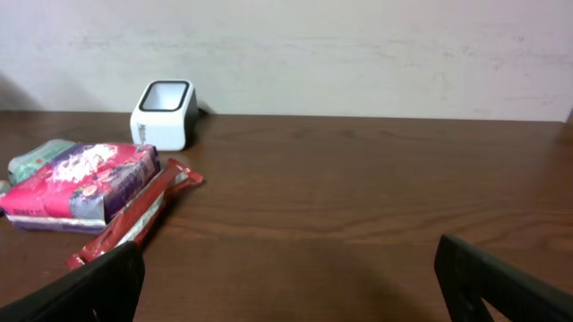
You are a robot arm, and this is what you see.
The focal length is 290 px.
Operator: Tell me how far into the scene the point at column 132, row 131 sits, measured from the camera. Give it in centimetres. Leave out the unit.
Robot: 46.0
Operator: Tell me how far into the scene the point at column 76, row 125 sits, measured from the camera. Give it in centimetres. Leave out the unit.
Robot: 56.3
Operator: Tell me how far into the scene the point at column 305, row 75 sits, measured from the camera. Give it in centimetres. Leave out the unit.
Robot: 56.1
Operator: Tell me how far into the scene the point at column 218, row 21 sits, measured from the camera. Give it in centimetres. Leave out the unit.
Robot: 51.8
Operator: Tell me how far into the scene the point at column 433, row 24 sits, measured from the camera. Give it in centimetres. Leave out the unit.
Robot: 50.4
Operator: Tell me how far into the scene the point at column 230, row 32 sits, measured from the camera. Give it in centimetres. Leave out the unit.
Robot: 52.7
